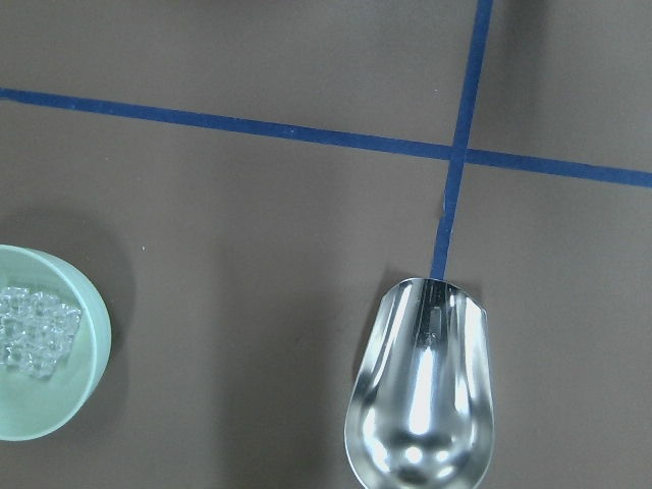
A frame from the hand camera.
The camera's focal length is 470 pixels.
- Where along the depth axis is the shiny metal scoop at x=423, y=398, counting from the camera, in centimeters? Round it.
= 32
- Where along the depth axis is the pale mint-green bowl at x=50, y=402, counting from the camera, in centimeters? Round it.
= 35
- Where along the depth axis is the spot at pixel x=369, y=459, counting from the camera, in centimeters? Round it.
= 33
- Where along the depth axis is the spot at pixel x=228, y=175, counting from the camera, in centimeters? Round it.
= 35
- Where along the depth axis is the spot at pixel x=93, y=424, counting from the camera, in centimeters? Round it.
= 38
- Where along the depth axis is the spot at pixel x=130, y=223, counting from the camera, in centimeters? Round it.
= 36
